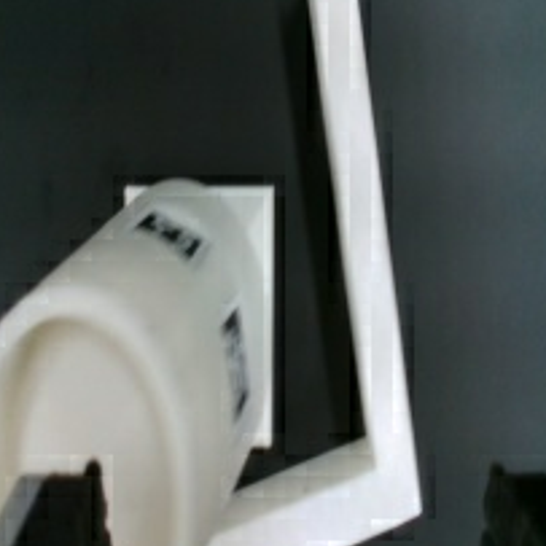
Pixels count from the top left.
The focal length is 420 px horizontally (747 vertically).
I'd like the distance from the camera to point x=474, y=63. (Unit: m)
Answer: Approximately 0.24 m
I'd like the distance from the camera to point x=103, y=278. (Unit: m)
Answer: Approximately 0.11 m
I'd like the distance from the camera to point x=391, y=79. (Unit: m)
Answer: Approximately 0.25 m
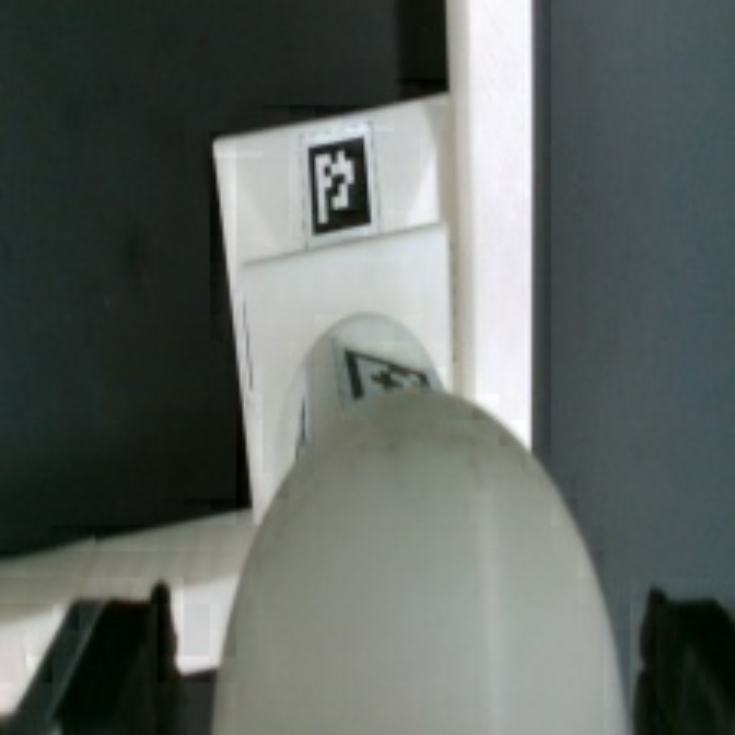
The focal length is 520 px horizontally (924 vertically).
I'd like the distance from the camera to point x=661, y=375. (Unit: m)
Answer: Approximately 0.22 m
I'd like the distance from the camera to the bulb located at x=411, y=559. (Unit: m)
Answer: Approximately 0.06 m
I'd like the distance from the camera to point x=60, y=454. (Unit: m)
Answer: Approximately 0.21 m
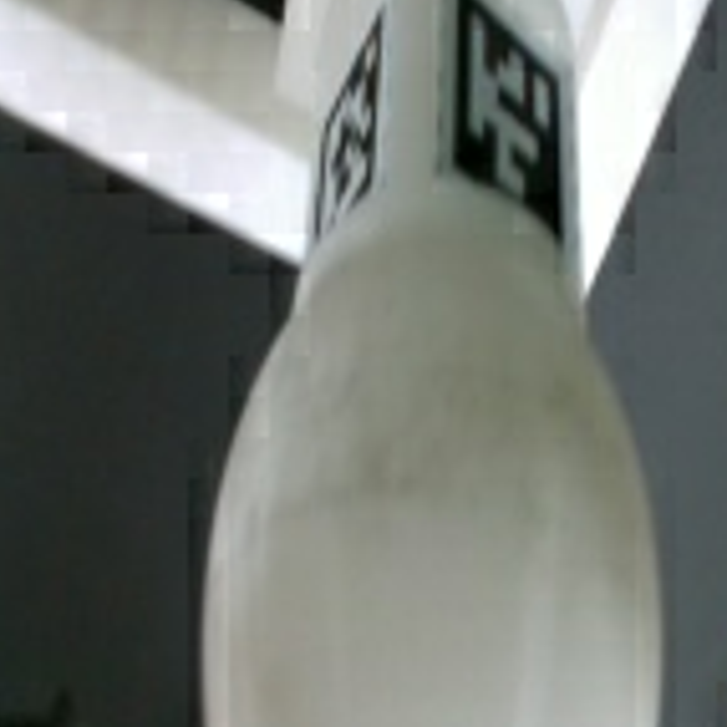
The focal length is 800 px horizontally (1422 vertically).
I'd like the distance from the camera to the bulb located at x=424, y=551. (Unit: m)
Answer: Approximately 0.08 m
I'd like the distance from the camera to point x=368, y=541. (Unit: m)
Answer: Approximately 0.08 m
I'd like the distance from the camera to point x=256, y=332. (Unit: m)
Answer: Approximately 0.28 m
